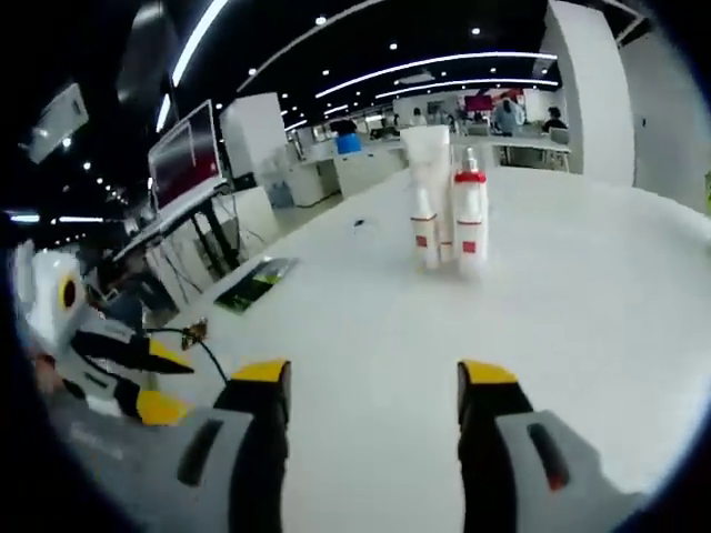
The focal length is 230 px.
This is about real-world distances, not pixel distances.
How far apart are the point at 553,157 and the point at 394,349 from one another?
3.251 m

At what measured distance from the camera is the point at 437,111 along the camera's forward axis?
174.67 inches

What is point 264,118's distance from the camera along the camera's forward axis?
357.2 cm

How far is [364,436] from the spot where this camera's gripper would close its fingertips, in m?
0.081

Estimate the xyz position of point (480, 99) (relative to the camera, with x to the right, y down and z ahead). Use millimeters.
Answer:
(2173, -3224, 3451)

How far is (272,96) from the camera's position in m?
3.560

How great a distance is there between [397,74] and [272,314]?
589.4 cm

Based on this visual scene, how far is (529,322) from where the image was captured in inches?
7.61

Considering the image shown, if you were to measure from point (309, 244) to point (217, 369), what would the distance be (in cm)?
31.0

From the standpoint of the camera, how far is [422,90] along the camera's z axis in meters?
4.332

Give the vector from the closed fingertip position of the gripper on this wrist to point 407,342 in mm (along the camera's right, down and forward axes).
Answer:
(23, 24, 88)

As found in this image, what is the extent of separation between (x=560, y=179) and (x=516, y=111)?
359.6 cm

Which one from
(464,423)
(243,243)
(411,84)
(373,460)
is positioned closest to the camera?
(464,423)

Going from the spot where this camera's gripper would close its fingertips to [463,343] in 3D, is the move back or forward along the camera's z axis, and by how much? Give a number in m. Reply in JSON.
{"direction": "forward", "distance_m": 0.070}

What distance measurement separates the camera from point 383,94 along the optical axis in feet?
14.980

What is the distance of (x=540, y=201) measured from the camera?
0.444 m

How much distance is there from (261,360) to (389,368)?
0.143 metres

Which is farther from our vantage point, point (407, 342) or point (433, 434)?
point (407, 342)

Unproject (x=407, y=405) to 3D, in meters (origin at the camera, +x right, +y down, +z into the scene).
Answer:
(0.028, 0.115, 0.158)

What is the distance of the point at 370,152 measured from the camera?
2.639 m

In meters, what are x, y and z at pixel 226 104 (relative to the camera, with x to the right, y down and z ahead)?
(-2.976, -3.191, 3.264)

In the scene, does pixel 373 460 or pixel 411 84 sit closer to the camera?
pixel 373 460

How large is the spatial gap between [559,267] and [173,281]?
1938 mm

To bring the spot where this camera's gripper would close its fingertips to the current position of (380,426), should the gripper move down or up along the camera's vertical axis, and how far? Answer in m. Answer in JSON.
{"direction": "down", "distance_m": 0.072}

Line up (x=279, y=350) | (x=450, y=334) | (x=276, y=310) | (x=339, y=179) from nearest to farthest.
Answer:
1. (x=450, y=334)
2. (x=279, y=350)
3. (x=276, y=310)
4. (x=339, y=179)

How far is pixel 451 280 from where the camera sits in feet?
0.924
